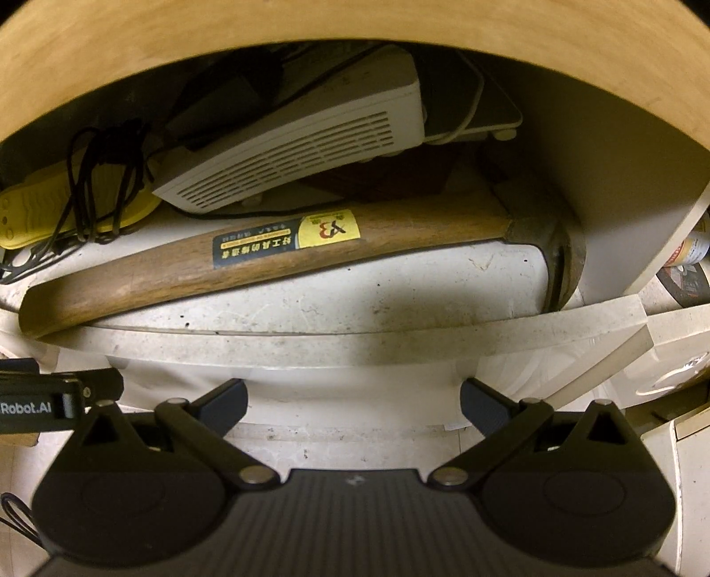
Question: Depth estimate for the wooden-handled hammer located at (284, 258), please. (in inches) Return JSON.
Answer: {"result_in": 5.4}

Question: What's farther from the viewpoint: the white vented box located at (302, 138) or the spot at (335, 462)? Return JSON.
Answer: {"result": "spot at (335, 462)"}

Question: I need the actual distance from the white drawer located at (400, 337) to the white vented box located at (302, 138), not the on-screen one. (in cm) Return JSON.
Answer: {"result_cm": 9.6}

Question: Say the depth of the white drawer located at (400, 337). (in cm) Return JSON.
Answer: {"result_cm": 13.2}

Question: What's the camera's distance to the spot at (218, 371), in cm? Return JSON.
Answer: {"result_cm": 13.1}

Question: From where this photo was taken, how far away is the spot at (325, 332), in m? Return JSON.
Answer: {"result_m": 0.142}

